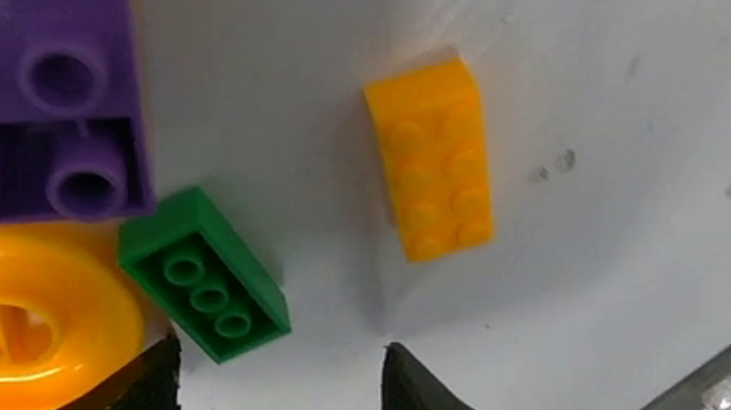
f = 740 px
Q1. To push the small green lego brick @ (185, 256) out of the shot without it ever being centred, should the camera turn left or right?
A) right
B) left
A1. A) right

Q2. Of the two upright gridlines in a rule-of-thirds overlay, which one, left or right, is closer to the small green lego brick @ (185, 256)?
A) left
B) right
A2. A) left

